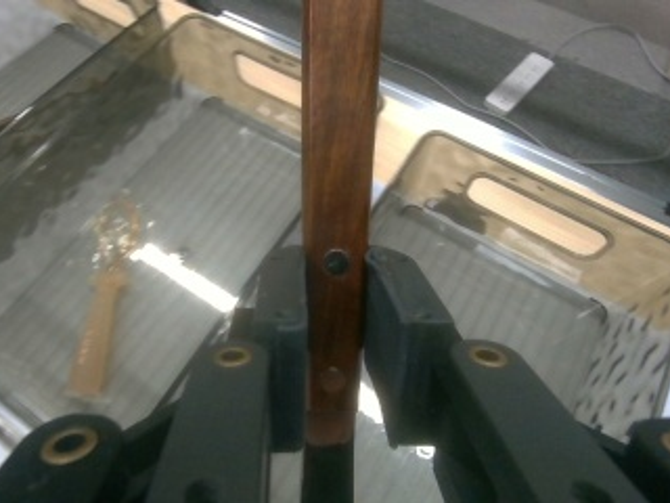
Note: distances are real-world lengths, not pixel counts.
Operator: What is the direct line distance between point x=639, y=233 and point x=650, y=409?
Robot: about 92 mm
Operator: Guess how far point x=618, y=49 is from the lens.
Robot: about 1437 mm
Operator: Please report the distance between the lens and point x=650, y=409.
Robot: about 211 mm
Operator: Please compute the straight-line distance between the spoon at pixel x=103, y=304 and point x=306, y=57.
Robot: about 261 mm
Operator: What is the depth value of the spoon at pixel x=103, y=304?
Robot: about 284 mm
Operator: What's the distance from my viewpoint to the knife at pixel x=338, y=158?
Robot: about 81 mm
